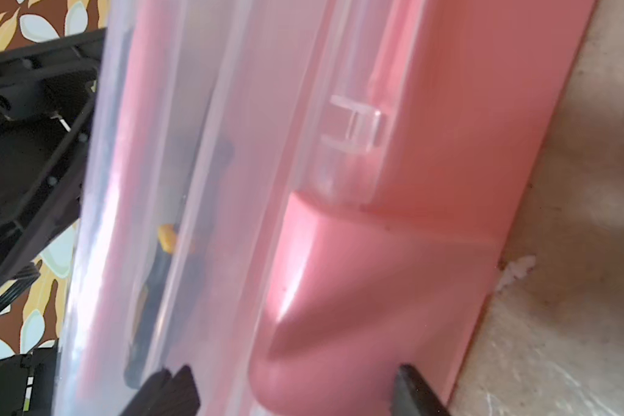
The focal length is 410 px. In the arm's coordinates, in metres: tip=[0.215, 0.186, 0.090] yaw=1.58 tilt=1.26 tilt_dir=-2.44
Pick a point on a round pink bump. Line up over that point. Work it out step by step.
Round pink bump: at (338, 302)
Where the gripper would land: (306, 392)
Error right in the image: about 0.012 m
Error up in the image: about 0.019 m
Image right, in the arm's axes = (cos(yaw), sin(yaw)) = (cos(1.58), sin(1.58)) = (-0.009, 1.000)
Image up, in the arm's axes = (-sin(yaw), cos(yaw)) = (-1.000, -0.009)
Move = error right * image right + error up * image up = 0.012 * (-0.009, 1.000) + 0.019 * (-1.000, -0.009) = (-0.019, 0.012) m
New position = tip + move = (0.215, 0.186) + (-0.019, 0.012) = (0.196, 0.198) m
Distance to move = sqrt((-0.019)^2 + 0.012^2) = 0.022 m
Lined up already (within 0.02 m)? 0.022 >= 0.02, so no
